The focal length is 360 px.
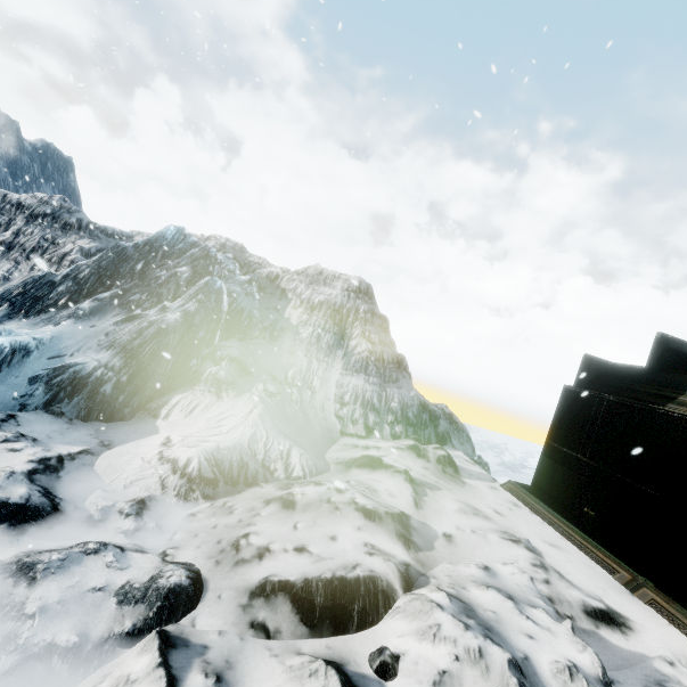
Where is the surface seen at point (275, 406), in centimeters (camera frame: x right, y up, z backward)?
(-180, -166, -956)

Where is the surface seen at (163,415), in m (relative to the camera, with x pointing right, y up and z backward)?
(-4.03, -1.61, -8.15)

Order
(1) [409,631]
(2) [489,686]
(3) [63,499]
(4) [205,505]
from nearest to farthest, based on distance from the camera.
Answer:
(2) [489,686]
(1) [409,631]
(3) [63,499]
(4) [205,505]

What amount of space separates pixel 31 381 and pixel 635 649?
10.6 m

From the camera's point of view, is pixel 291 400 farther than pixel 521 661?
Yes

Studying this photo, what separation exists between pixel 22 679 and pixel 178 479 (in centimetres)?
313

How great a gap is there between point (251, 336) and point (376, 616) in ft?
29.5

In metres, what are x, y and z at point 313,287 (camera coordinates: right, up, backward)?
(-1.15, 2.13, -14.02)

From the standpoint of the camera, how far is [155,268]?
39.0ft

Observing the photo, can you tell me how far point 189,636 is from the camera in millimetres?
3465

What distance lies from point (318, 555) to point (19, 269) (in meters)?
14.5

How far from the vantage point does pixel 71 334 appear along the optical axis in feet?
29.1

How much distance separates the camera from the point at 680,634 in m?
4.75

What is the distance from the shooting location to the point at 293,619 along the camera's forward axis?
3.76m

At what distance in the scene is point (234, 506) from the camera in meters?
5.83

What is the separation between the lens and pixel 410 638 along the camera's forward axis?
11.2 ft

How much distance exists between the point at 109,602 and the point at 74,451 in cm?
339

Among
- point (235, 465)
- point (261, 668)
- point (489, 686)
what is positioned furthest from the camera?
point (235, 465)

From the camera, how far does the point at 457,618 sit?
11.5ft

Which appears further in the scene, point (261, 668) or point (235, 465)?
point (235, 465)

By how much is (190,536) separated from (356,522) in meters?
2.32

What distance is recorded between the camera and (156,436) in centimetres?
731

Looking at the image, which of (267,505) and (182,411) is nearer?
(267,505)
